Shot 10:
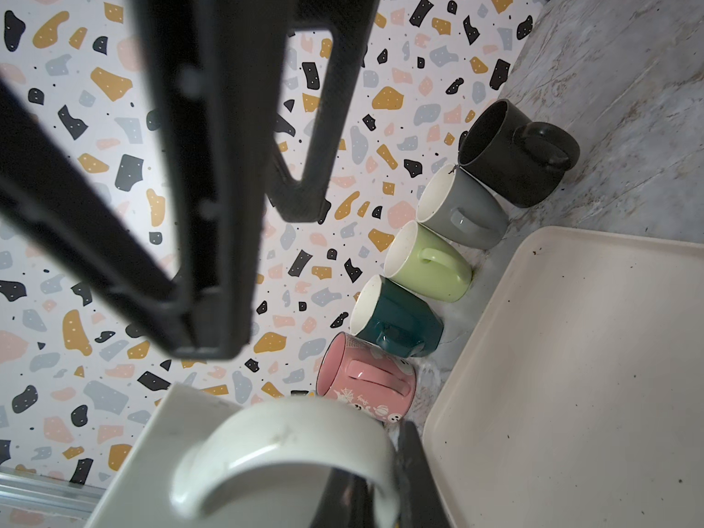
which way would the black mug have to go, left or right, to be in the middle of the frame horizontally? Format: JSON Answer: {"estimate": "left"}
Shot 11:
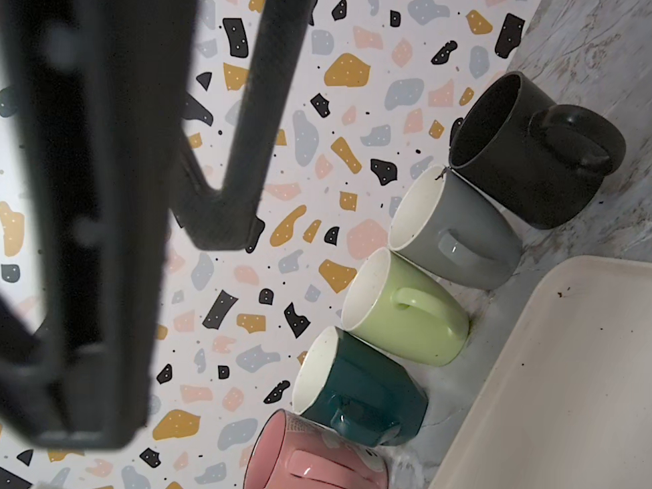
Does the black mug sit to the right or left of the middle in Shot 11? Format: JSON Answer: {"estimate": "right"}
